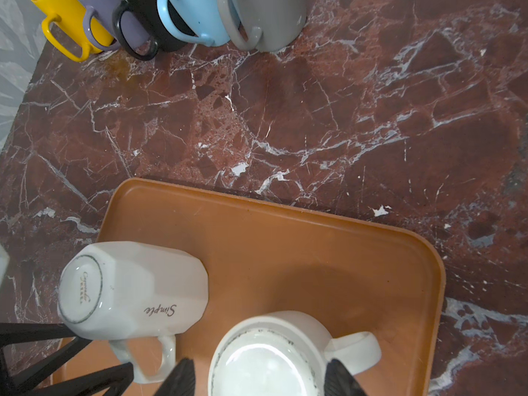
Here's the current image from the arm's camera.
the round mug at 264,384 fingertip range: 7 cm.
